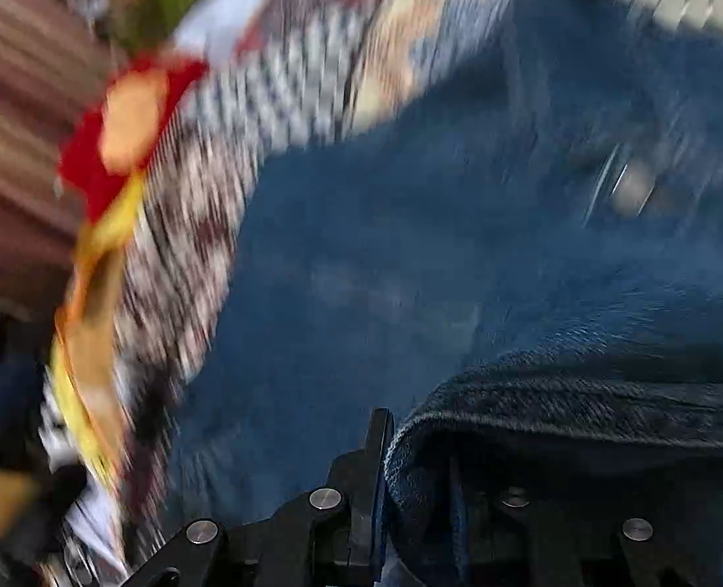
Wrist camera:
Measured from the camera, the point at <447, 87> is 18.3 cm away.
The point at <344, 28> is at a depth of 27.9 cm.
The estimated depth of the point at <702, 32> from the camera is 10.2 cm.
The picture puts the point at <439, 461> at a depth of 8.8 cm.
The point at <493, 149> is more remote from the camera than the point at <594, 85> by 4.1 cm.
